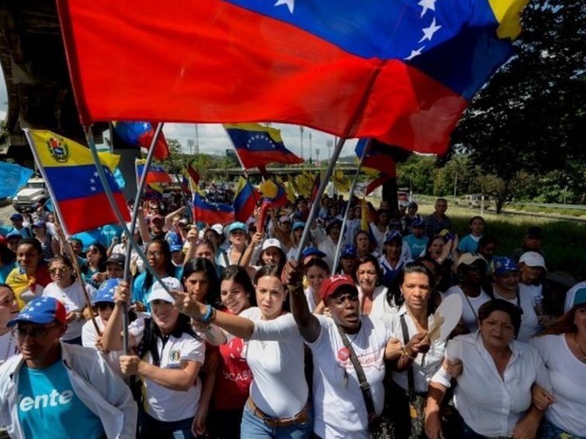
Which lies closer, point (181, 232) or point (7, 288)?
point (7, 288)

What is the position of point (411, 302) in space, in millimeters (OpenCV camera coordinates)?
(825, 581, 2942)

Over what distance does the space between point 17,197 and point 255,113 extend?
32.0 meters

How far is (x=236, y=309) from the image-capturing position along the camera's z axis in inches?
122

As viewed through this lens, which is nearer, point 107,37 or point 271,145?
point 107,37

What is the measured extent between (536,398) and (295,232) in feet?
15.3

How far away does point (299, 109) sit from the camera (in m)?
2.07

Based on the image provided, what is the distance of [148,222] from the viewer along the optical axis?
8.60 m

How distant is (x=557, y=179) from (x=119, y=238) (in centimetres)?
4399

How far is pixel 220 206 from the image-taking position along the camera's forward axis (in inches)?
263

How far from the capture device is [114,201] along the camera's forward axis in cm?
166

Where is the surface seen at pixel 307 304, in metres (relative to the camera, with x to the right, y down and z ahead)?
(0.07, 0.45, 2.25)

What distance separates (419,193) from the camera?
68998mm

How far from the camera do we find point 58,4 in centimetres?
166

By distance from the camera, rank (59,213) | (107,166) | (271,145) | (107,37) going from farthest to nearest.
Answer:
(271,145)
(107,166)
(59,213)
(107,37)

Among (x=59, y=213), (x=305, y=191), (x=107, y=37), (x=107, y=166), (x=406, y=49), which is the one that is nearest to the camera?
(x=107, y=37)

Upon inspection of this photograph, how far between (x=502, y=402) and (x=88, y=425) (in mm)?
2337

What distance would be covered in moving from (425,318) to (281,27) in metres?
2.13

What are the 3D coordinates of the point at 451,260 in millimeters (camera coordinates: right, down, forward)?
(2337, 603, 6254)

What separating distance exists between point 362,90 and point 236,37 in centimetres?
66

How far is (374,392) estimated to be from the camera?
2.49m

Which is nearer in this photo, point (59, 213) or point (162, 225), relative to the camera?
point (59, 213)

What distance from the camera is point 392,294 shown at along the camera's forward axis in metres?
3.58
